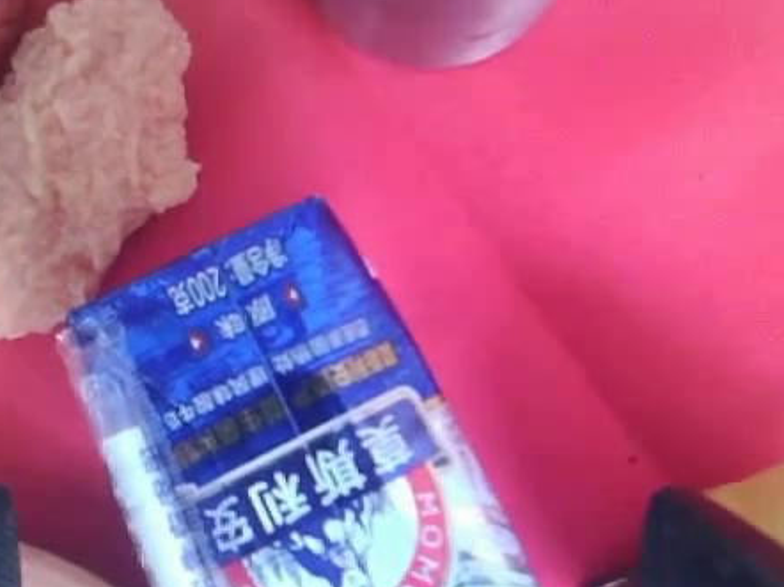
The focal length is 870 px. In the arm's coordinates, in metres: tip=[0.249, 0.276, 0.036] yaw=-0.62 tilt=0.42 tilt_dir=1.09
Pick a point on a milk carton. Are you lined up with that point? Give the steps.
Milk carton: pixel (297, 483)
Spot straight below the gripper: (338, 546)
Offset right in the image: about -0.006 m
Offset up in the image: about 0.009 m
Image right, in the arm's axes = (cos(yaw), sin(yaw)) = (cos(-0.62), sin(-0.62)) = (0.814, -0.581)
Image up, in the arm's axes = (-sin(yaw), cos(yaw)) = (0.581, 0.814)
Move = offset right * image right + offset up * image up = -0.006 * (0.814, -0.581) + 0.009 * (0.581, 0.814) = (0.000, 0.011) m
Goal = tip + move = (0.249, 0.276) + (0.000, 0.011) = (0.249, 0.287) m
Length of the move = sqrt(0.000^2 + 0.011^2) = 0.011 m
Lined up (within 0.02 m)? 0.011 < 0.02, so yes
